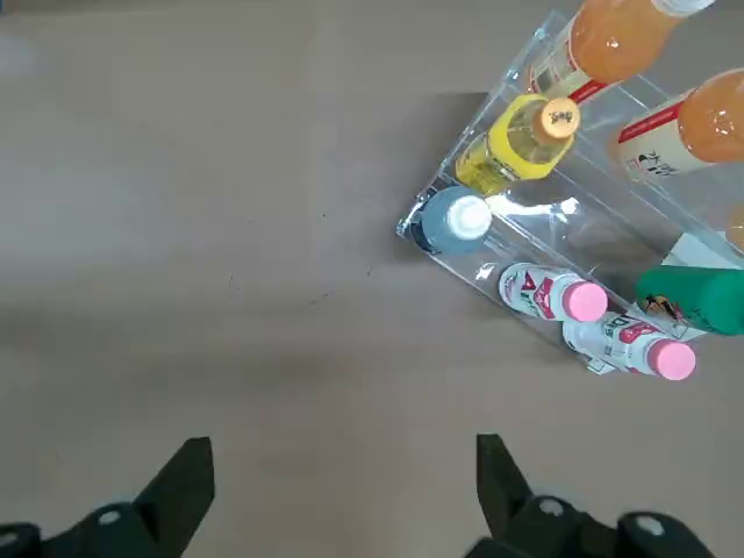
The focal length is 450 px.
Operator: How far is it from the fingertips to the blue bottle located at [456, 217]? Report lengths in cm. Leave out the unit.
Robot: 28.8
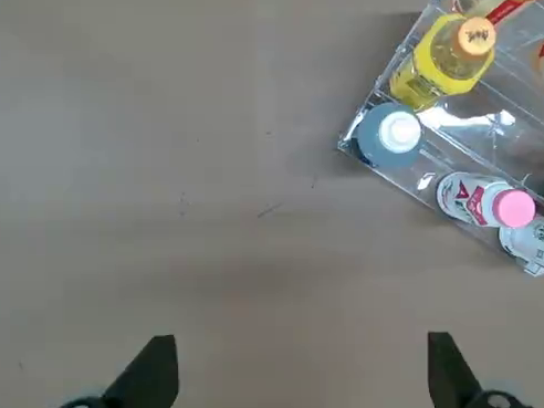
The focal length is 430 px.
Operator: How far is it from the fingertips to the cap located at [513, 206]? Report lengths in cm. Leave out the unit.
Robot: 34.4
